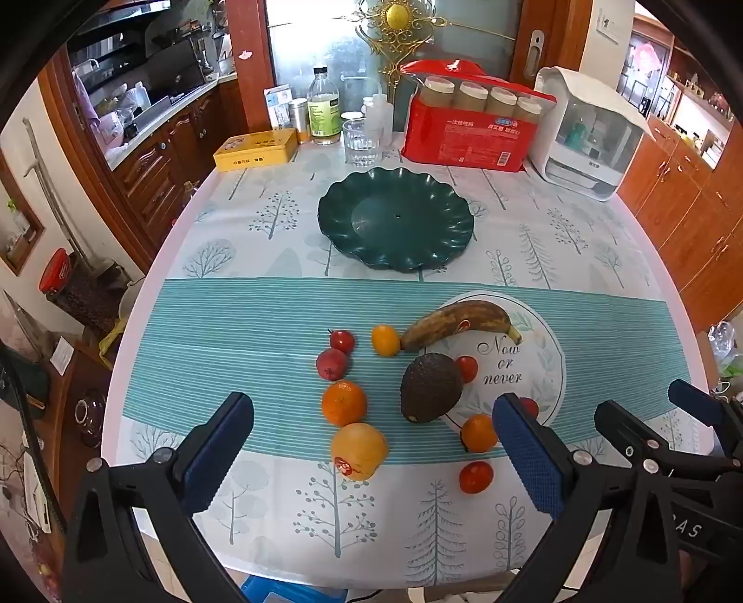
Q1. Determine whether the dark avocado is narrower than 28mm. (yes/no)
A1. no

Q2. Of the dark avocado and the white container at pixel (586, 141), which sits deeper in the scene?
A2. the white container

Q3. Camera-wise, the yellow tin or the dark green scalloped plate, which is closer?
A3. the dark green scalloped plate

